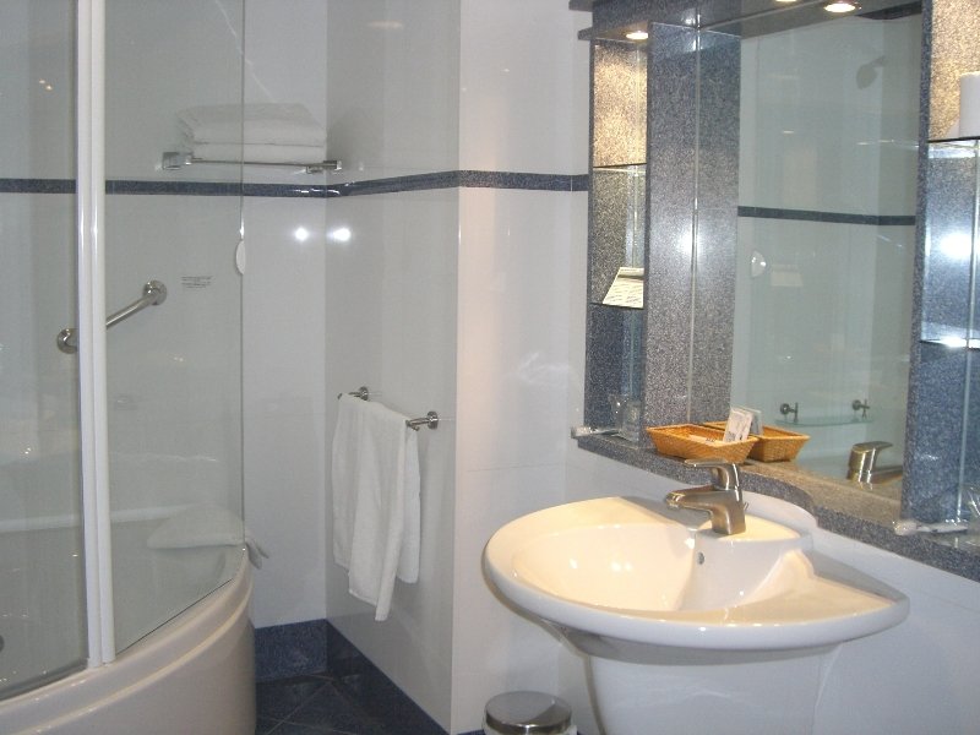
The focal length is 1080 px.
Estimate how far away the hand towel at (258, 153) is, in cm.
306.4
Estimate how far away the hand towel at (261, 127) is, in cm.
305.4
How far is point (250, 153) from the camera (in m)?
3.039
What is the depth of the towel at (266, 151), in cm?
306.4
